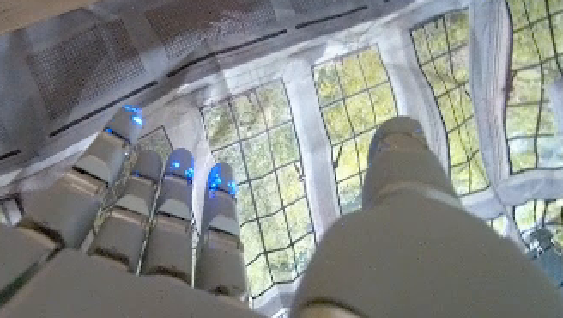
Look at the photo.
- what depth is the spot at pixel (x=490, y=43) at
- Approximately 93.9 centimetres.
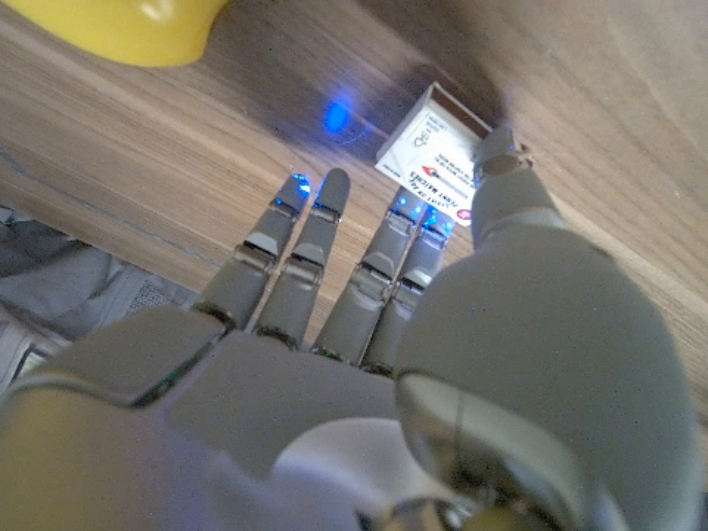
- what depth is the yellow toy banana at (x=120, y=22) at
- Approximately 11.8 centimetres.
